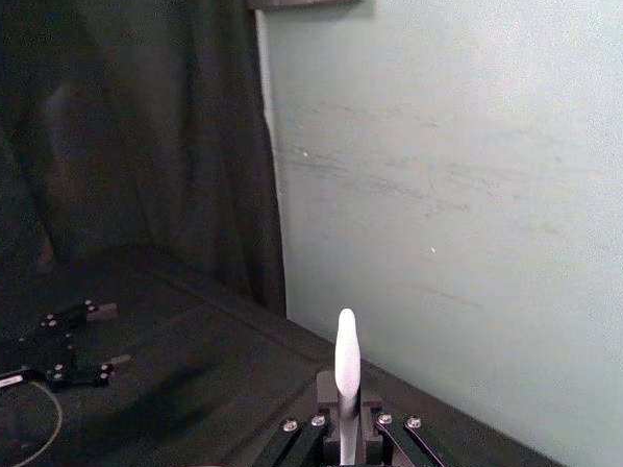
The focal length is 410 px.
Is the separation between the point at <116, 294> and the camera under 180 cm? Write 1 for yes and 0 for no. 1
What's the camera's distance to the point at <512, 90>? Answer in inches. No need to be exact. 24 in.
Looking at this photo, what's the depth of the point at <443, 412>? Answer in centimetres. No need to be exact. 49 cm.
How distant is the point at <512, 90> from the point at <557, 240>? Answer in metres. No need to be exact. 0.25 m.
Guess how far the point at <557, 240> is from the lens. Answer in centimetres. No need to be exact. 64 cm.
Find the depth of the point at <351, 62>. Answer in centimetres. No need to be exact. 77 cm.
